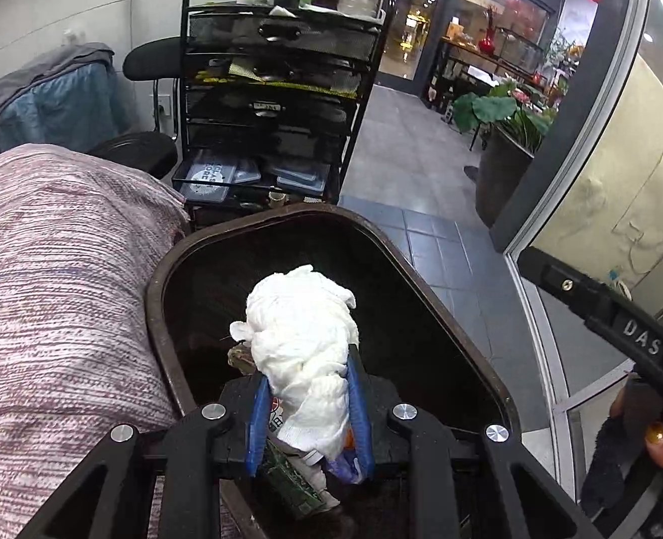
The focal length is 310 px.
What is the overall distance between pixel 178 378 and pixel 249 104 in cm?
50.4

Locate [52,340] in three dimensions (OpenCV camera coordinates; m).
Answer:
(-0.137, 0.034, 0.102)

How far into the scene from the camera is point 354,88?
48.7cm

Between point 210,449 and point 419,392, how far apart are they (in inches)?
10.33

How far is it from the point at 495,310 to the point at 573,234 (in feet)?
1.882

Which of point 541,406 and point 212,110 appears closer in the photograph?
point 212,110

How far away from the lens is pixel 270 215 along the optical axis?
26.4cm

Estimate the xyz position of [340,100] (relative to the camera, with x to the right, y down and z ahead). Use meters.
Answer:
(0.019, -0.306, 0.501)

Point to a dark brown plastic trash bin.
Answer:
(402, 324)

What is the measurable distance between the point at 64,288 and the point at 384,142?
2.323 m

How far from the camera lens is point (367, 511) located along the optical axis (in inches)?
12.52

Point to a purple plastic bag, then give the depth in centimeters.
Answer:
(346,467), 33.9 centimeters

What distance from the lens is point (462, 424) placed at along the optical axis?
23.7 centimetres

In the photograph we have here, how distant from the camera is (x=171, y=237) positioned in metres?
0.285

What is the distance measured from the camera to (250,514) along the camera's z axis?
12.1 cm

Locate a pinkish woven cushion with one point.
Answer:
[29, 301]

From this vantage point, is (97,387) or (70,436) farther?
(97,387)

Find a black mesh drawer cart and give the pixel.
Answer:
(280, 105)

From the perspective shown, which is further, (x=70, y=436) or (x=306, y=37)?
(x=306, y=37)

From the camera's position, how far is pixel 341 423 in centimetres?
9.9

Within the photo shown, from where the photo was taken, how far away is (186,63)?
418 millimetres

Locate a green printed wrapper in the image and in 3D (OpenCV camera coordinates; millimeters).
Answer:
(293, 484), at (-44, 274, 321)
